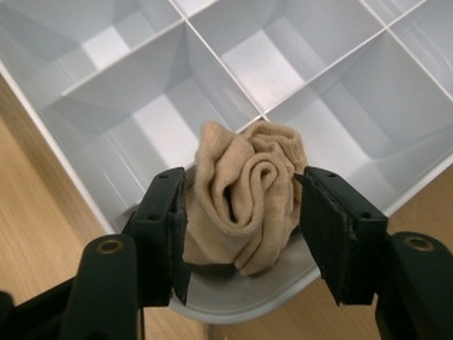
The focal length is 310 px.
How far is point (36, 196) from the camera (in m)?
0.189
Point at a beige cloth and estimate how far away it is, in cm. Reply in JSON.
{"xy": [244, 194], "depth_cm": 12.5}
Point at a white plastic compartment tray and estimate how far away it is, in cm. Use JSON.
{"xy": [385, 74], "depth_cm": 16.9}
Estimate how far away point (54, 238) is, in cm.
18.4
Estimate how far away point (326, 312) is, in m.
0.179
